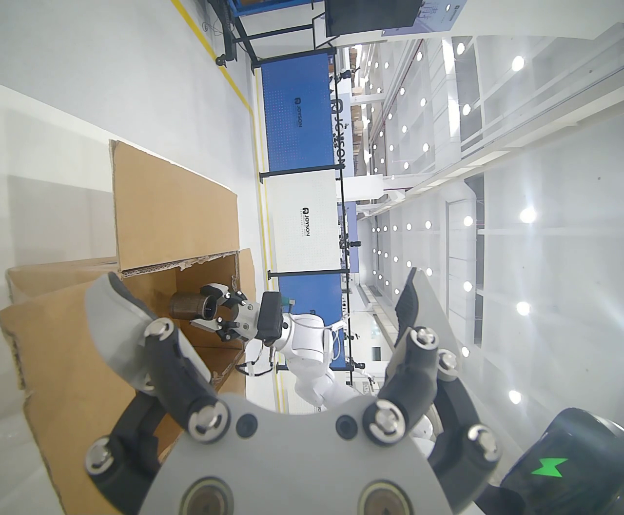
The range from the camera to the spot at pixel [209, 277] is 0.5 metres.
When the spot at pixel [61, 466] and the spot at pixel [184, 118] are compared by distance to the camera, the closer is the spot at pixel [61, 466].
The spot at pixel [265, 127] and the spot at pixel [359, 8] sit about 1.6 metres from each other.
The estimated depth of the spot at pixel [421, 147] from the camera is 5.2 metres.
